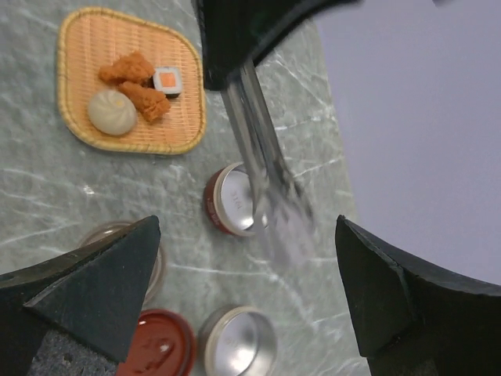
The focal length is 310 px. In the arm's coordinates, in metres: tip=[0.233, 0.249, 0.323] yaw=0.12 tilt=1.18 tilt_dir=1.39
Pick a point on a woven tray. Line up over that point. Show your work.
Woven tray: pixel (96, 35)
Spot straight below the gripper: (115, 241)
Gap right in the image ≈ -0.054 m
Gap up in the image ≈ 0.274 m
Image right, in the arm's axes = (cos(yaw), sin(yaw)) = (cos(0.12), sin(0.12)) = (0.993, 0.120)
Image up, in the arm's axes = (-sin(yaw), cos(yaw)) = (-0.120, 0.993)
Move = gap right · image right + gap up · image up = -0.054 · (0.993, 0.120) + 0.274 · (-0.120, 0.993) = (-0.087, 0.266) m
New position = tip + move = (0.233, 0.249) + (-0.087, 0.266) = (0.146, 0.515) m
Length of the move = √((-0.087)² + 0.266²) = 0.280 m
Lined up already (within 0.02 m)? 0.280 ≥ 0.02, so no
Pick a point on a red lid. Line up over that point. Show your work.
Red lid: pixel (162, 348)
Spot straight below the gripper: (115, 241)
Gap right in the image ≈ 0.070 m
Gap up in the image ≈ -0.139 m
Image right, in the arm's axes = (cos(yaw), sin(yaw)) = (cos(0.12), sin(0.12)) = (0.993, 0.120)
Image up, in the arm's axes = (-sin(yaw), cos(yaw)) = (-0.120, 0.993)
Move = gap right · image right + gap up · image up = 0.070 · (0.993, 0.120) + (-0.139) · (-0.120, 0.993) = (0.086, -0.130) m
New position = tip + move = (0.233, 0.249) + (0.086, -0.130) = (0.319, 0.119) m
Length of the move = √(0.086² + (-0.130)²) = 0.156 m
Lined up already (within 0.02 m)? 0.156 ≥ 0.02, so no
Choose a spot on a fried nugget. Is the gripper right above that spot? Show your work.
Fried nugget: pixel (150, 102)
Spot straight below the gripper: (115, 241)
Gap right in the image ≈ 0.021 m
Gap up in the image ≈ 0.188 m
Image right, in the arm's axes = (cos(yaw), sin(yaw)) = (cos(0.12), sin(0.12)) = (0.993, 0.120)
Image up, in the arm's axes = (-sin(yaw), cos(yaw)) = (-0.120, 0.993)
Move = gap right · image right + gap up · image up = 0.021 · (0.993, 0.120) + 0.188 · (-0.120, 0.993) = (-0.002, 0.189) m
New position = tip + move = (0.233, 0.249) + (-0.002, 0.189) = (0.231, 0.438) m
Length of the move = √((-0.002)² + 0.189²) = 0.189 m
Lined up (within 0.02 m)? 0.189 ≥ 0.02, so no
